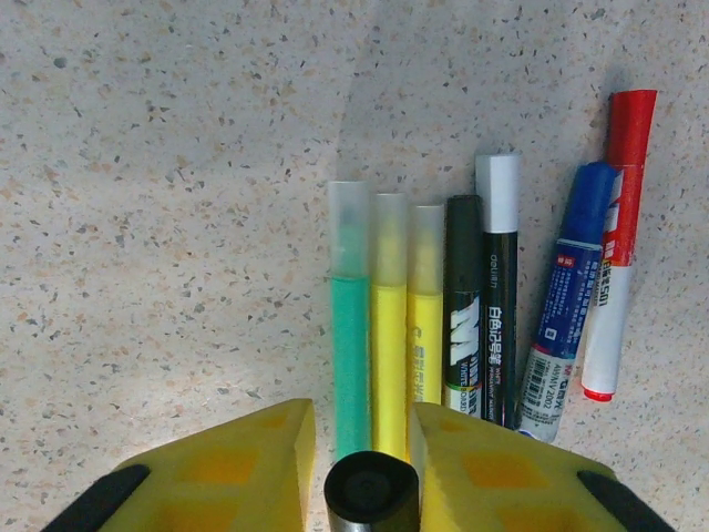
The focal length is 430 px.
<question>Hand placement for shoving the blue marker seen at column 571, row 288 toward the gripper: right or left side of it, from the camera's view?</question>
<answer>right</answer>
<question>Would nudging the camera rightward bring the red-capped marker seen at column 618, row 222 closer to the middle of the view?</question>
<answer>yes</answer>
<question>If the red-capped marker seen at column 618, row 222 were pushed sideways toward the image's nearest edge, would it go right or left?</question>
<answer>right</answer>
